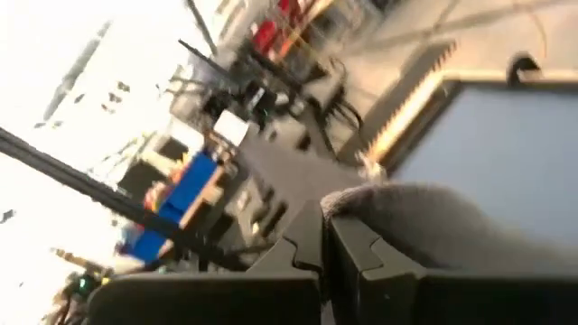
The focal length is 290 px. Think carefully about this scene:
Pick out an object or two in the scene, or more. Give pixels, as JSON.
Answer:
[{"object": "towel", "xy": [388, 212]}]

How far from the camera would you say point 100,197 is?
2.197 feet

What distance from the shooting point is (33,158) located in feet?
2.030

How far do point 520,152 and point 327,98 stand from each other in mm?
701

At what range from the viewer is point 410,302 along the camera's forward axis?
0.040 m

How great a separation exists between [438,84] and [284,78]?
735 millimetres

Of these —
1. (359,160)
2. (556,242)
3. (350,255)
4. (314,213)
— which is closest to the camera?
(350,255)

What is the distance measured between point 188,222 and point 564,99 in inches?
84.97

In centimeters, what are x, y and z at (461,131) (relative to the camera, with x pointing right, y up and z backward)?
(39.5, 7.4, -66.4)

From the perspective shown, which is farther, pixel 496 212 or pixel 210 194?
pixel 210 194

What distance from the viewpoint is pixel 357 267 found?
6.1 cm

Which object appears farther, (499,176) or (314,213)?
(499,176)

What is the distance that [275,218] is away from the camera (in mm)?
1010

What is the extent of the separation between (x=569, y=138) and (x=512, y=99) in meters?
0.170

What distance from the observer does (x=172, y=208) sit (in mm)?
2236

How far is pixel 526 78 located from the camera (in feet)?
1.917

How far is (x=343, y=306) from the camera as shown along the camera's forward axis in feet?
0.241

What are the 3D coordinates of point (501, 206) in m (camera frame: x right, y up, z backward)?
(0.352, -0.071, -0.480)
